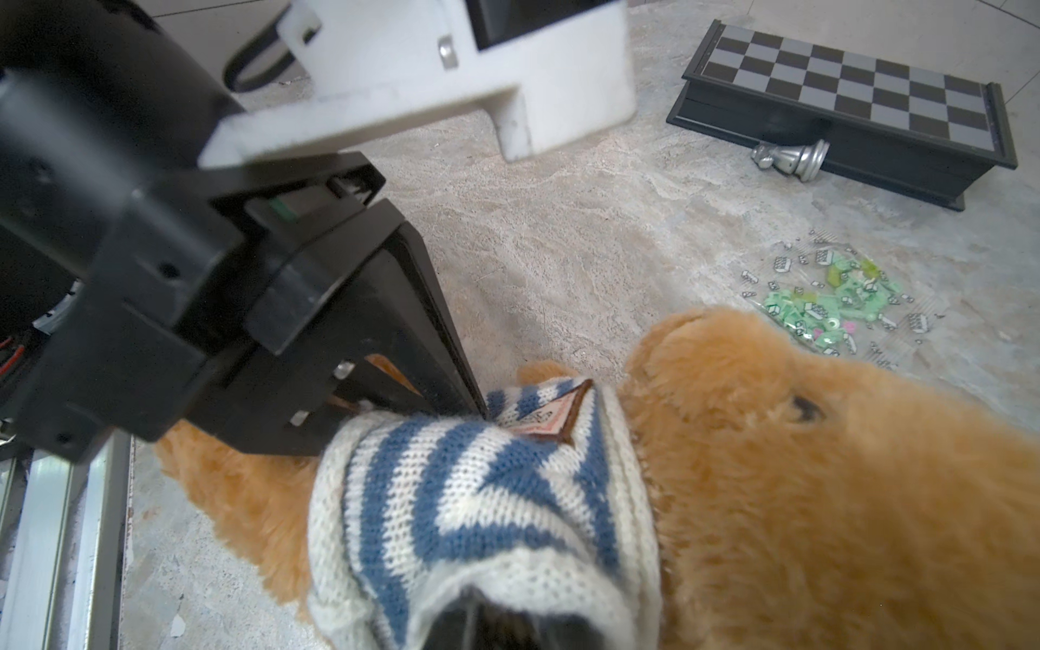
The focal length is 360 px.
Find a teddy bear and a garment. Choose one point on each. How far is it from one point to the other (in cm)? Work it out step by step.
Teddy bear: pixel (843, 493), depth ≈ 8.5 cm
Garment: pixel (449, 504), depth ≈ 8.3 cm
Gap in the image plane ≈ 9.1 cm
Depth gap = 8.5 − 8.3 = 0.2 cm
Distance = √(gap in the image plane² + depth gap²) = √(9.1² + 0.2²) = 9.1 cm
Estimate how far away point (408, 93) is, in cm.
7.3
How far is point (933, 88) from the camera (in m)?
0.317
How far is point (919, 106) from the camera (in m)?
0.304
